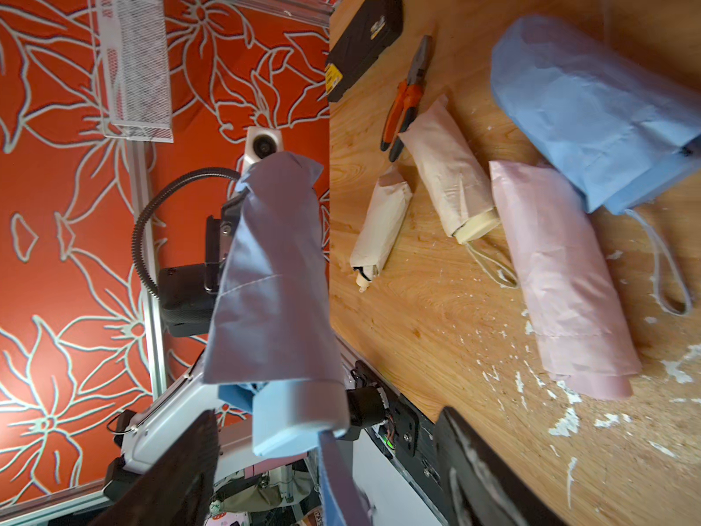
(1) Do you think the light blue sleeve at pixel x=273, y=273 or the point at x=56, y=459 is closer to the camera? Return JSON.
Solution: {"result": "light blue sleeve at pixel x=273, y=273"}
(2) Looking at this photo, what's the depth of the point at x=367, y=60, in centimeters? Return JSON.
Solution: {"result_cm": 52.7}
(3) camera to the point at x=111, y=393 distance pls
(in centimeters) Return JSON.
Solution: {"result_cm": 63.0}
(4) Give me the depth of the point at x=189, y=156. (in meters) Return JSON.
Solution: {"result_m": 0.627}
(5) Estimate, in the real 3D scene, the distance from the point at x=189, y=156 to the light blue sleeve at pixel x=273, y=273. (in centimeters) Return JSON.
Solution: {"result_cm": 62.9}
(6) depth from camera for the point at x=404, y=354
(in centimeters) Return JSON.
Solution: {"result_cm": 51.7}
